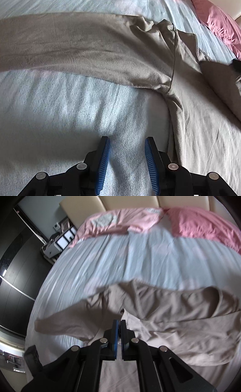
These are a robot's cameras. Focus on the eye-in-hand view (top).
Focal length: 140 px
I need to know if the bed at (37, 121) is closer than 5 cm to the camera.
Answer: No
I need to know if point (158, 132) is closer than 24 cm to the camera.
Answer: Yes
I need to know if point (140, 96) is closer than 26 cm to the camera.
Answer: Yes
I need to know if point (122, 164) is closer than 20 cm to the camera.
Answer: Yes
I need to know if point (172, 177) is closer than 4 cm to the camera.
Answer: No
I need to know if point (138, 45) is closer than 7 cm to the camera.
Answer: No
